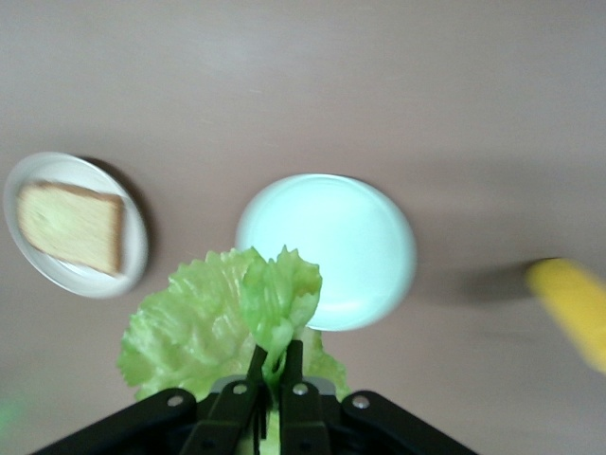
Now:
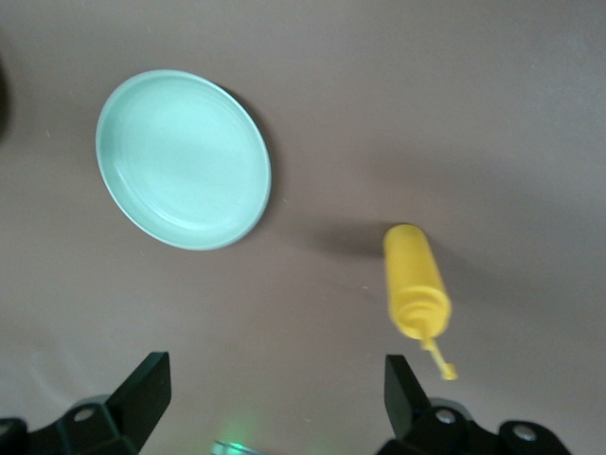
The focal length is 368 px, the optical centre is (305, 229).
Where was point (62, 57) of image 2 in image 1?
[199, 186]
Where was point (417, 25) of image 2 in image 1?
[520, 75]
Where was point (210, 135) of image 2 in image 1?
[339, 220]
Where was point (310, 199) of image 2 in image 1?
[445, 256]
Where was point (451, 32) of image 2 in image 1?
[557, 72]
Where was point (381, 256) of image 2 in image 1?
[531, 295]
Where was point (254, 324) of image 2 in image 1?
[408, 390]
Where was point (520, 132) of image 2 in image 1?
out of view
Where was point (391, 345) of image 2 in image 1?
[564, 386]
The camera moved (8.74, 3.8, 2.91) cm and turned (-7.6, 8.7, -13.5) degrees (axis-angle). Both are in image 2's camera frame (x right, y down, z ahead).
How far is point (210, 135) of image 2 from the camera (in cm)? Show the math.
Match in image 1: (339, 220)
Lens distortion: small
Corrected for the turn = (339, 220) rotated by (7.6, -8.7, 13.5) degrees = (290, 173)
Shift in x = 290 − 210 = 80 px
Pixels from centre = 290 − 305 = -15 px
Depth = (focal length × move right − pixels from centre × move ahead) / shift = (368 × 8.74 − (-15) × 2.91) / 80 = (3216.32 − (-43.65)) / 80 = 3259.97 / 80 = 40.7 cm
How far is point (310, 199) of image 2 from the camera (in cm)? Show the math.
Match in image 1: (445, 256)
Lens distortion: small
Corrected for the turn = (445, 256) rotated by (7.6, -8.7, 13.5) degrees = (380, 231)
Shift in x = 380 − 310 = 70 px
Pixels from centre = 380 − 305 = 75 px
Depth = (focal length × move right − pixels from centre × move ahead) / shift = (368 × 8.74 − 75 × 2.91) / 70 = (3216.32 − 218.25) / 70 = 2998.07 / 70 = 42.8 cm
